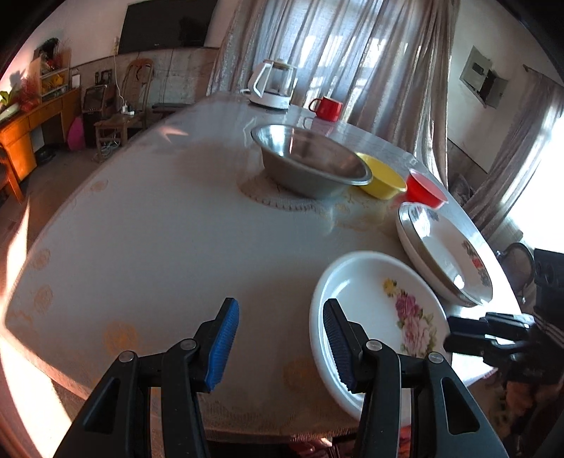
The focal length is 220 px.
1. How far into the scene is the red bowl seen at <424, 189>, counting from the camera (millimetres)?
~352 millimetres
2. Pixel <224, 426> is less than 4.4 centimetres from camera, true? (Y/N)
N
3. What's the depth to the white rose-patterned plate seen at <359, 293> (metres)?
~0.18 metres
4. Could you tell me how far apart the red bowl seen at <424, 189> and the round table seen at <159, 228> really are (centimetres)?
~44 centimetres
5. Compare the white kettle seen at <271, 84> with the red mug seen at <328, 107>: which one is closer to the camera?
The white kettle
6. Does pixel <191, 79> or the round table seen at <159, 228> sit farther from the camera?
Pixel <191, 79>
